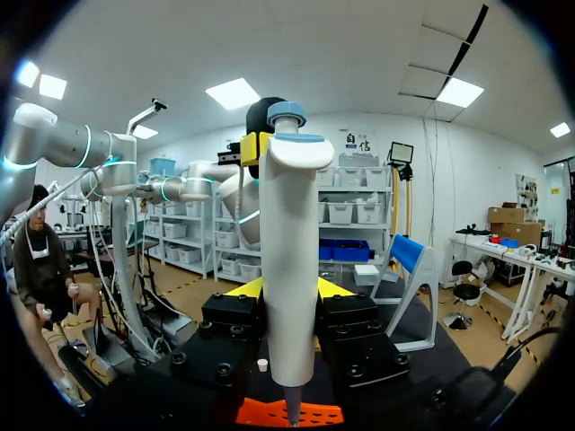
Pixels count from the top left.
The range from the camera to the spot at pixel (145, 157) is 3.92 m.
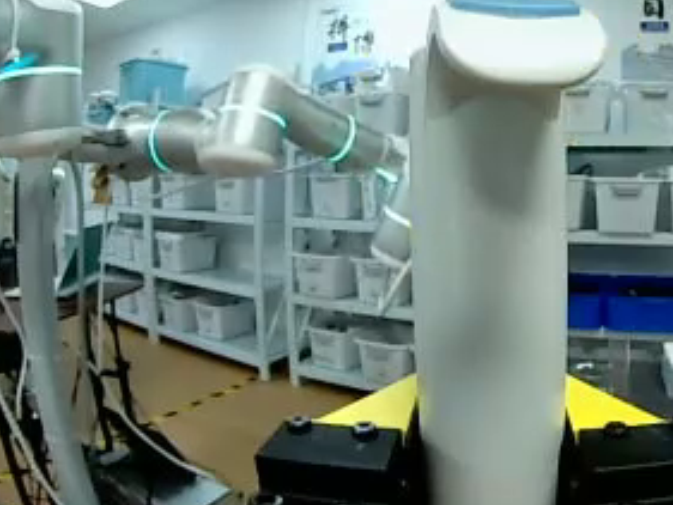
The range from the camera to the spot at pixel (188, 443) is 2.16 m.
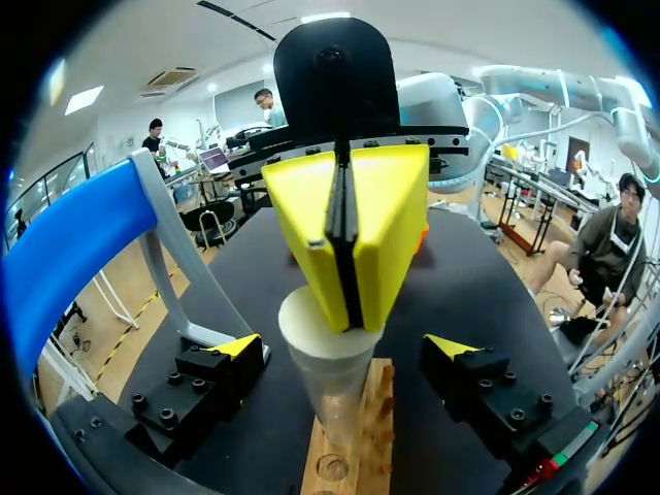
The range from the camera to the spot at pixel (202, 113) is 4.07 m.
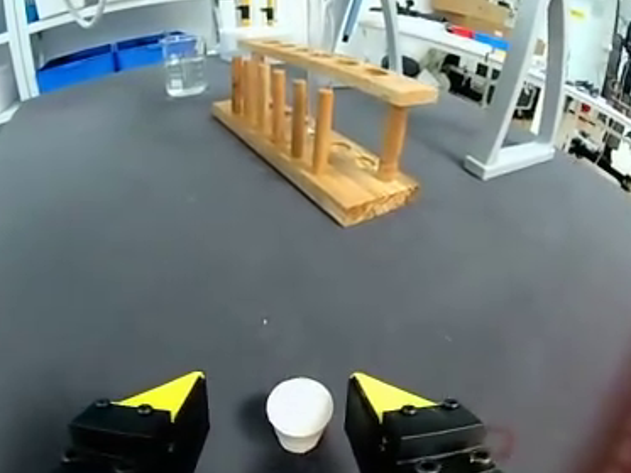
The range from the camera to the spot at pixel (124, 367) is 0.14 m.
